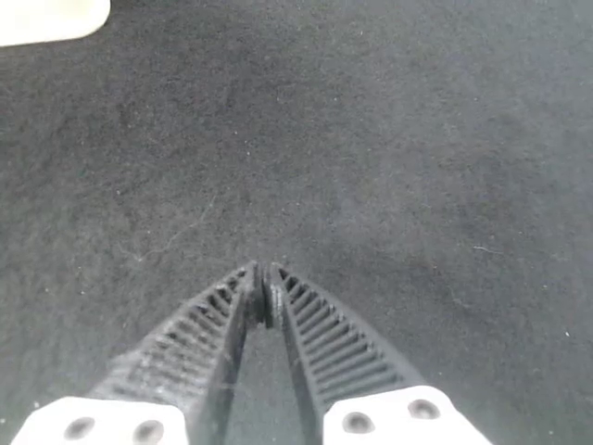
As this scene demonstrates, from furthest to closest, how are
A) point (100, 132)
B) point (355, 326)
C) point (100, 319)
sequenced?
point (100, 132), point (100, 319), point (355, 326)

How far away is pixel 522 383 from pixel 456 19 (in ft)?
0.584

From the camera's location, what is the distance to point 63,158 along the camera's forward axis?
0.181m

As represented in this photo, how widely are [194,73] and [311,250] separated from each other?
10.1cm

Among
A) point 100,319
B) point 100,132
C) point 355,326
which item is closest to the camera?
point 355,326

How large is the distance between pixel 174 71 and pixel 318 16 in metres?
0.079

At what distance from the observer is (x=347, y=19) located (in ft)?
0.713

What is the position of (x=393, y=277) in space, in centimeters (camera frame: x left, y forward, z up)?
(-4.2, 17.5, -2.6)

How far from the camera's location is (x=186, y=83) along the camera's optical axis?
0.649 feet

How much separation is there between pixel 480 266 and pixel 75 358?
165 mm

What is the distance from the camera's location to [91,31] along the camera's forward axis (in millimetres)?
203

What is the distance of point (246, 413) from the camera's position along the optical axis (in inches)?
6.10

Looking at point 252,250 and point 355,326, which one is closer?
point 355,326

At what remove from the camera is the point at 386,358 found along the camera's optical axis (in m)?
0.090

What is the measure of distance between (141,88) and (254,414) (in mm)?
149

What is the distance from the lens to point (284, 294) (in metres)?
0.115

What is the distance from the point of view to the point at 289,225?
0.587 ft

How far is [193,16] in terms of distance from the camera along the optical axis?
0.211 meters

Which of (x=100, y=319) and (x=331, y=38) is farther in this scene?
(x=331, y=38)

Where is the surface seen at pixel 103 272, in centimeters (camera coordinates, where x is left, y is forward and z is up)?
(7.4, 16.7, -2.2)

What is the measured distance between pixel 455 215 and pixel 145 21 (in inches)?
6.85

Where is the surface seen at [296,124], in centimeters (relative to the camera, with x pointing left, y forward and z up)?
(-0.3, 19.5, 4.2)

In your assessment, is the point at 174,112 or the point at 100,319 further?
the point at 174,112
